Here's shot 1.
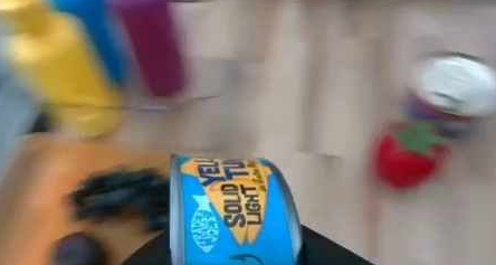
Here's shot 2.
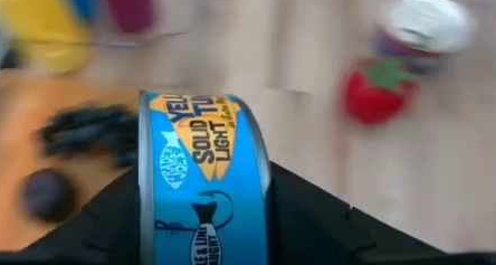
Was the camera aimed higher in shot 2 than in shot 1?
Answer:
no
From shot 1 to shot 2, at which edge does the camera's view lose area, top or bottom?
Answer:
top
